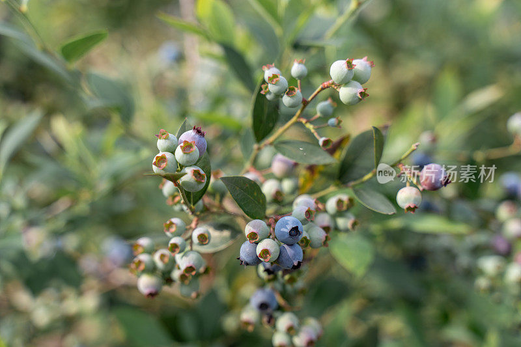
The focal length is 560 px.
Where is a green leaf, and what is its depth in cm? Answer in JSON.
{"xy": [263, 114], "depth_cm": 28.9}
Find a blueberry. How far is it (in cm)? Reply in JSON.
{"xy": [434, 177], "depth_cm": 26.3}
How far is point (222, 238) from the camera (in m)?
0.28
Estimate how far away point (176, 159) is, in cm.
23.6
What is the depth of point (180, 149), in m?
0.23
